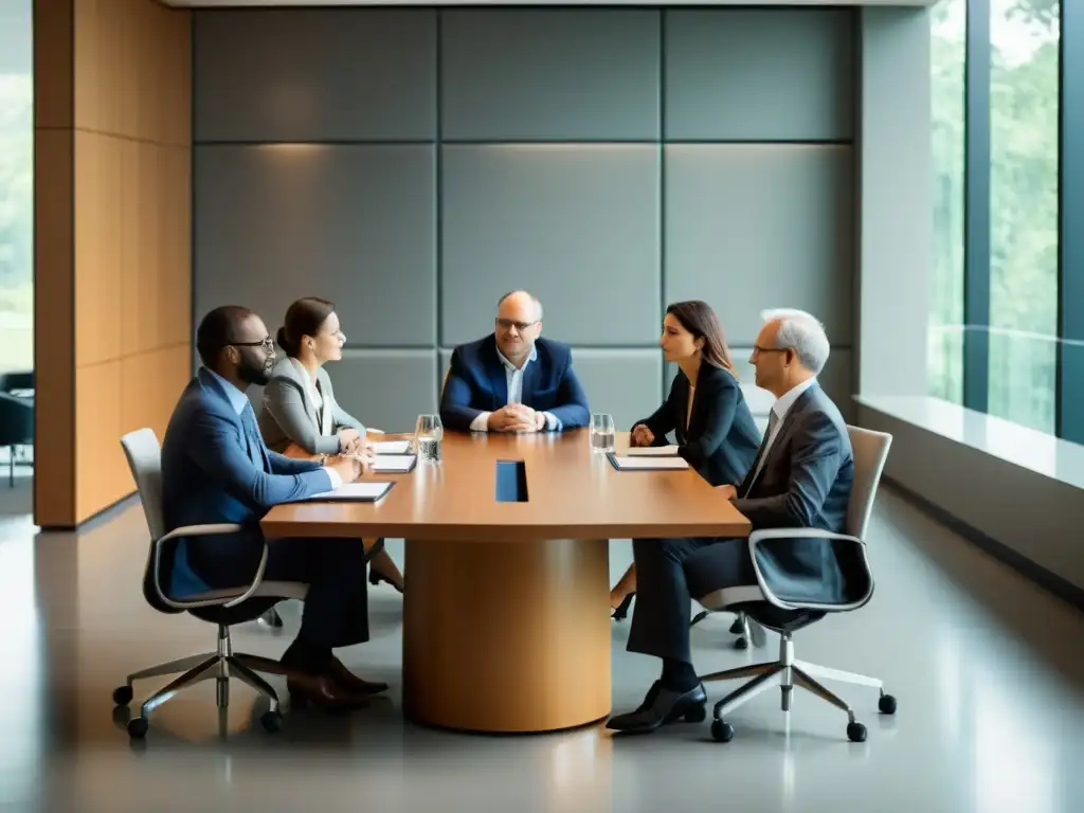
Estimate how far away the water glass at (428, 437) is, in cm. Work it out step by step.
Opposite edges: (431, 413), (425, 460)
True span ≈ 15.4 cm
Span in pixels = √((431 - 425)² + (460 - 413)²) = 47 px
Focal length ≈ 1410 px
Distance = focal length · true span / span in pixels = 1410 · 15.4 / 47 = 462.0 cm
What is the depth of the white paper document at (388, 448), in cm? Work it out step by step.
Opposite edges: (369, 446), (412, 446)
True span ≈ 15.4 cm
Span in pixels = 412 - 369 = 43 px
Distance = focal length · true span / span in pixels = 1410 · 15.4 / 43 = 505.0 cm
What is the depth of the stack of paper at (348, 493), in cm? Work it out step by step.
Opposite edges: (308, 497), (387, 493)
True span ≈ 21.2 cm
Span in pixels = √((387 - 308)² + (497 - 493)²) = 79 px
Distance = focal length · true span / span in pixels = 1410 · 21.2 / 79 = 378.4 cm
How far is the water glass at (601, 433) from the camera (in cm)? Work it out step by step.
Opposite edges: (602, 414), (602, 453)
True span ≈ 13.4 cm
Span in pixels = 453 - 414 = 39 px
Distance = focal length · true span / span in pixels = 1410 · 13.4 / 39 = 484.5 cm
